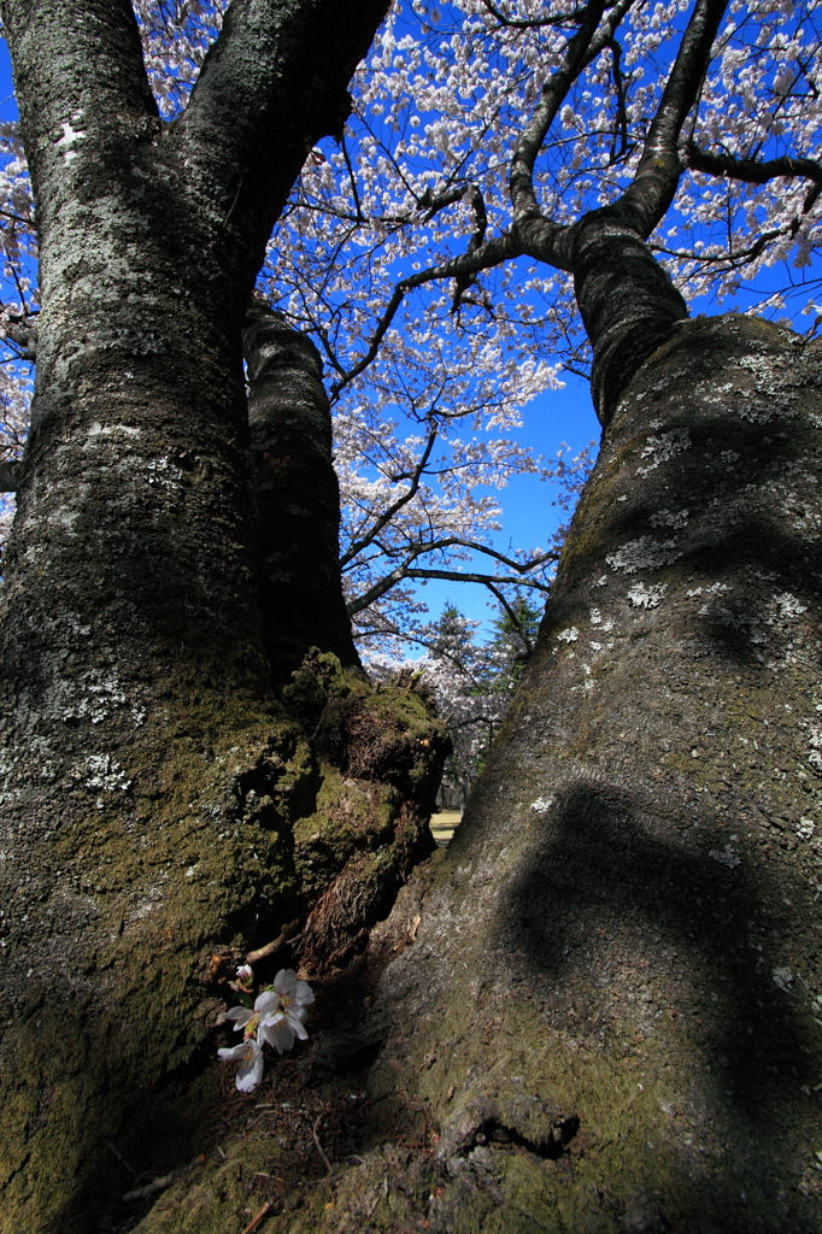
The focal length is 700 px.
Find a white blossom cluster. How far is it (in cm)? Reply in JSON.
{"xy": [266, 1023], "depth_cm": 41.5}
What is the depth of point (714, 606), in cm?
48.4
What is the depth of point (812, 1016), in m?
0.350
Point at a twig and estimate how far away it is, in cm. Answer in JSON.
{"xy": [160, 1181], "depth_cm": 36.4}
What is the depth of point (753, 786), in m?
0.411
